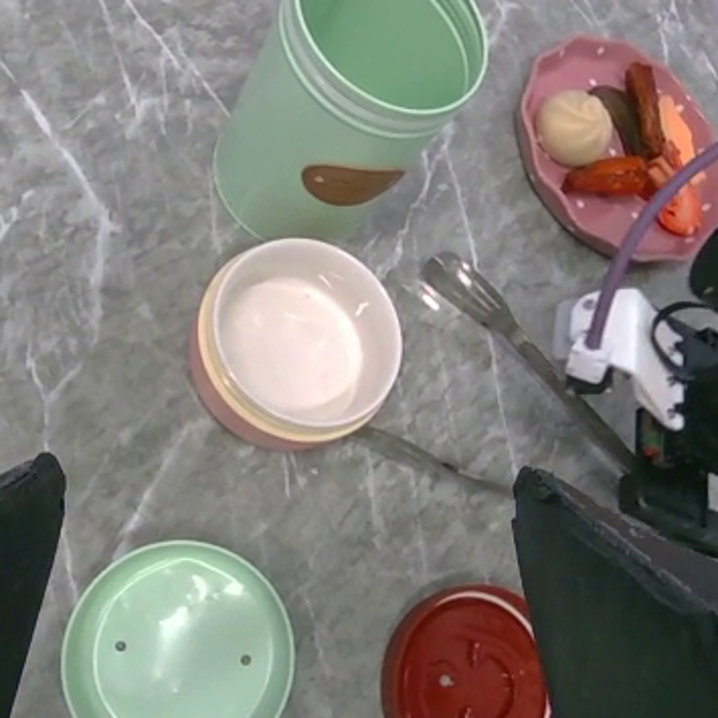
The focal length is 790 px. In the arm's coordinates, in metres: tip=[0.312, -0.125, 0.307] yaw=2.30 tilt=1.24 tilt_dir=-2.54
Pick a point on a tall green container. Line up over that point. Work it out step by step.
Tall green container: at (371, 59)
Spot straight below the gripper: (112, 593)
Error right in the picture ≈ 0.108 m
Error up in the picture ≈ 0.301 m
Picture right, in the arm's axes = (cos(yaw), sin(yaw)) = (cos(2.30), sin(2.30)) = (-0.666, 0.746)
Picture up, in the arm's axes = (-sin(yaw), cos(yaw)) = (-0.746, -0.666)
Move = error right × picture right + error up × picture up = 0.108 × (-0.666, 0.746) + 0.301 × (-0.746, -0.666) = (-0.296, -0.120) m
Target = tip + move = (0.312, -0.125) + (-0.296, -0.120) = (0.016, -0.245) m
Length of the move = √((-0.296)² + (-0.120)²) = 0.319 m
Lined up already (within 0.02 m)? 0.319 ≥ 0.02, so no
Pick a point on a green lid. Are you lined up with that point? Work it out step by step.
Green lid: at (178, 642)
Spot straight below the gripper: (112, 593)
Error right in the picture ≈ 0.036 m
Error up in the picture ≈ -0.023 m
Picture right, in the arm's axes = (cos(yaw), sin(yaw)) = (cos(2.30), sin(2.30)) = (-0.666, 0.746)
Picture up, in the arm's axes = (-sin(yaw), cos(yaw)) = (-0.746, -0.666)
Move = error right × picture right + error up × picture up = 0.036 × (-0.666, 0.746) + (-0.023) × (-0.746, -0.666) = (-0.007, 0.042) m
Target = tip + move = (0.312, -0.125) + (-0.007, 0.042) = (0.305, -0.083) m
Length of the move = √((-0.007)² + 0.042²) = 0.043 m
Lined up (within 0.02 m)? 0.043 ≥ 0.02, so no
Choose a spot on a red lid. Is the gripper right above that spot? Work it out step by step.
Red lid: at (466, 696)
Spot straight below the gripper: (112, 593)
Error right in the picture ≈ 0.207 m
Error up in the picture ≈ -0.049 m
Picture right, in the arm's axes = (cos(yaw), sin(yaw)) = (cos(2.30), sin(2.30)) = (-0.666, 0.746)
Picture up, in the arm's axes = (-sin(yaw), cos(yaw)) = (-0.746, -0.666)
Move = error right × picture right + error up × picture up = 0.207 × (-0.666, 0.746) + (-0.049) × (-0.746, -0.666) = (-0.101, 0.187) m
Target = tip + move = (0.312, -0.125) + (-0.101, 0.187) = (0.211, 0.062) m
Length of the move = √((-0.101)² + 0.187²) = 0.213 m
Lined up (within 0.02 m)? 0.213 ≥ 0.02, so no
